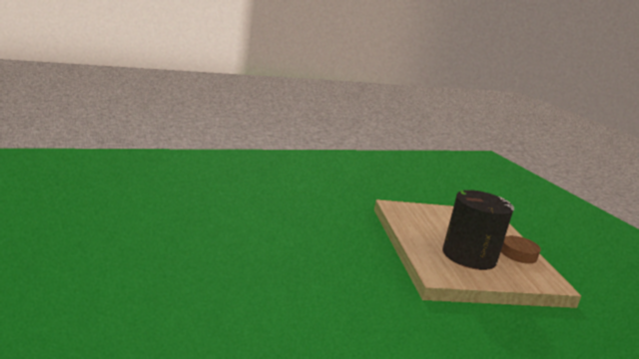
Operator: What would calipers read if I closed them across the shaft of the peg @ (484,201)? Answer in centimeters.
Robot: 4.6 centimeters
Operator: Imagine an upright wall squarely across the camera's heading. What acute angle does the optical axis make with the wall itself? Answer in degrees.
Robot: 69 deg
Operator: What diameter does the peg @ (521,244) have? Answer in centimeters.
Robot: 3.2 centimeters
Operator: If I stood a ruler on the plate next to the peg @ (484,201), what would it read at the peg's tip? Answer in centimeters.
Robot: 5.1 centimeters
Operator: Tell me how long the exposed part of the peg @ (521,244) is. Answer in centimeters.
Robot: 1.0 centimeters
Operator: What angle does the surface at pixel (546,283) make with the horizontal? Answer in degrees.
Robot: 0 deg
